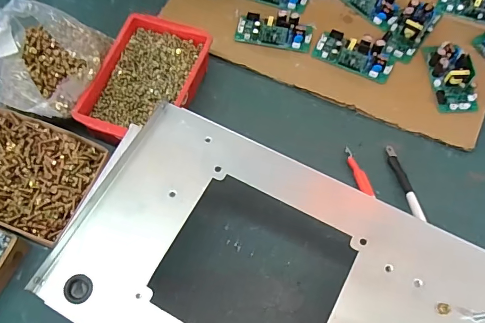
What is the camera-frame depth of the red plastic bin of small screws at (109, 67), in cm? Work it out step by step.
Edges: (181, 24), (111, 141)
True size across the view ≈ 19.9 cm
Apparent size = sqrt((181 - 111)^2 + (141 - 24)^2) = 136 px
Focal length ≈ 390 px
Depth = focal length * true size / apparent size = 390 * 19.9 / 136 = 57.1 cm
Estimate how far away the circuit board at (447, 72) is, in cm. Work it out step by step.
Edges: (446, 42), (460, 112)
True size across the view ≈ 10.4 cm
Apparent size = sqrt((460 - 446)^2 + (112 - 42)^2) = 71 px
Depth = focal length * true size / apparent size = 390 * 10.4 / 71 = 57.1 cm
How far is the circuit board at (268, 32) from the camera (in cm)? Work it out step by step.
Edges: (237, 22), (312, 35)
True size across the view ≈ 11.9 cm
Apparent size = sqrt((312 - 237)^2 + (35 - 22)^2) = 76 px
Depth = focal length * true size / apparent size = 390 * 11.9 / 76 = 61.1 cm
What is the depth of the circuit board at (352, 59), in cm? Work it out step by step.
Edges: (319, 37), (393, 66)
True size across the view ≈ 12.0 cm
Apparent size = sqrt((393 - 319)^2 + (66 - 37)^2) = 79 px
Depth = focal length * true size / apparent size = 390 * 12.0 / 79 = 59.2 cm
